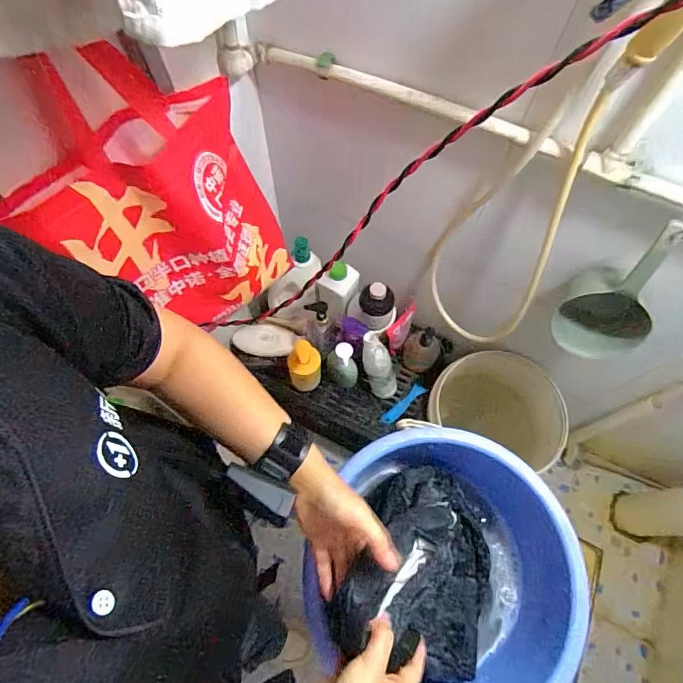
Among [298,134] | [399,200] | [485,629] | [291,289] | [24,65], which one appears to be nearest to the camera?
[24,65]

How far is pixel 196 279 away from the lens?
0.652 m

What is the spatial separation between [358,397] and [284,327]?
0.887 feet

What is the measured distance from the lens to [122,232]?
0.552 m

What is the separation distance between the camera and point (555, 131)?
55.8 centimetres

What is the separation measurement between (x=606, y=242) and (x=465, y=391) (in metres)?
0.536

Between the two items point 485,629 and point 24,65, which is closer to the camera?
point 24,65

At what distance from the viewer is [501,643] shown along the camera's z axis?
56.6cm

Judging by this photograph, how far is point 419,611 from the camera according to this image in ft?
1.690

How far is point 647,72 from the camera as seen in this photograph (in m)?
0.456

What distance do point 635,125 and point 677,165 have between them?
0.101m

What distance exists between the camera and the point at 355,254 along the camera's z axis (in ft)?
3.327

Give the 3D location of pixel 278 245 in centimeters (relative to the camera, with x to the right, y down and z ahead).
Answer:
(-11.5, -17.5, 77.8)

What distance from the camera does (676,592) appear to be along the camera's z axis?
114.3 centimetres

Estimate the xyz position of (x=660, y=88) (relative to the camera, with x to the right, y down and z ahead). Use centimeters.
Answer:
(35.2, -27.9, 46.9)

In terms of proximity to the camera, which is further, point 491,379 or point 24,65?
point 491,379

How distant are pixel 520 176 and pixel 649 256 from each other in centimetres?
21.5

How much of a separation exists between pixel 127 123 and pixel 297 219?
0.416 m

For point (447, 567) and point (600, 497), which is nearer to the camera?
point (447, 567)

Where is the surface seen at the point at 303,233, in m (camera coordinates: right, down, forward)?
(-0.083, -0.237, 0.936)

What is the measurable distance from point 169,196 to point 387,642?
540mm

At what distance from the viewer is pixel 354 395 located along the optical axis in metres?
1.112

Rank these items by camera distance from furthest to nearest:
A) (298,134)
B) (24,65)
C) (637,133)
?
(298,134)
(637,133)
(24,65)
